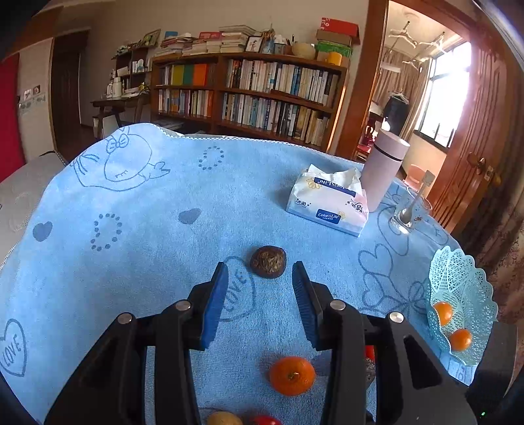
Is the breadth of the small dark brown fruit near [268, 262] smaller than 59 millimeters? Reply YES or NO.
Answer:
YES
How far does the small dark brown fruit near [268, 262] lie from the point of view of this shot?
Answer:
approx. 0.22 meters
